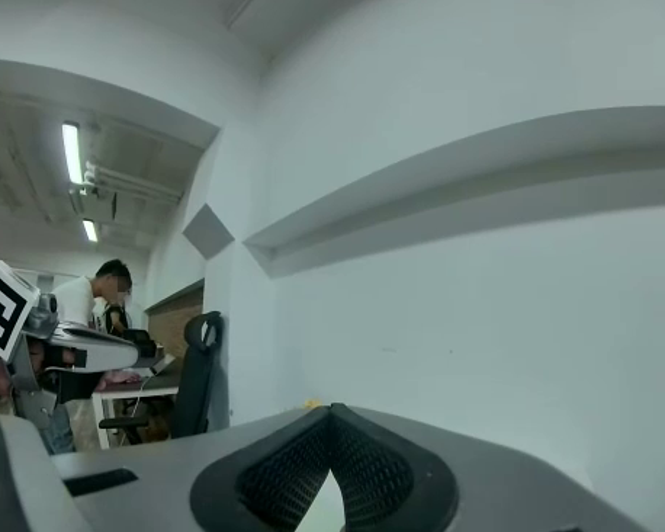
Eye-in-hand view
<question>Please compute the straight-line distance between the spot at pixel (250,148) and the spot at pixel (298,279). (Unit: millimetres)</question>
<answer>Looks like 748 millimetres.</answer>
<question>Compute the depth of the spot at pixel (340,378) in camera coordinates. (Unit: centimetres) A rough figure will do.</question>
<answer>It's roughly 64 centimetres from the lens.</answer>
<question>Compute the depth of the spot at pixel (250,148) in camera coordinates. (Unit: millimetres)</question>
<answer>It's 1057 millimetres away.</answer>
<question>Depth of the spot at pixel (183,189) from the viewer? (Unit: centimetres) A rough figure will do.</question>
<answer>The depth is 257 centimetres.</answer>
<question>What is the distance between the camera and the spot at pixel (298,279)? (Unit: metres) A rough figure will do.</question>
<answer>Depth: 0.87 metres.</answer>
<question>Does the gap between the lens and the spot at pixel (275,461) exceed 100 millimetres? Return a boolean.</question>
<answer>false</answer>
